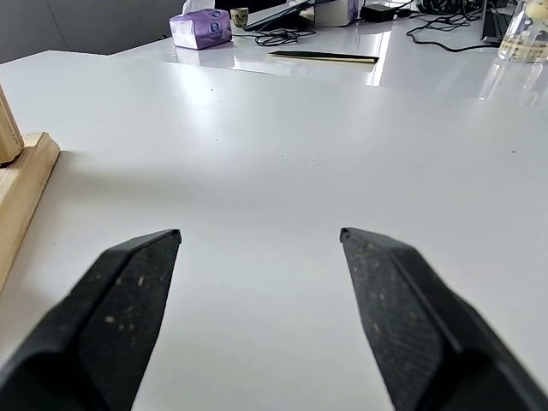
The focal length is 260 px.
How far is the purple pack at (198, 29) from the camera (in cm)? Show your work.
Physical size ≈ 14.6 cm
Opposite edges: (172, 36), (229, 22)
Size in the image = √((229 − 172)² + (36 − 22)²) = 59 px
Depth = focal length × physical size / size in the image = 260 × 14.6 / 59 = 64.3 cm
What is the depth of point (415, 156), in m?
0.250
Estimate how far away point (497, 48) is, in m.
0.499
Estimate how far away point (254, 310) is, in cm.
15.0
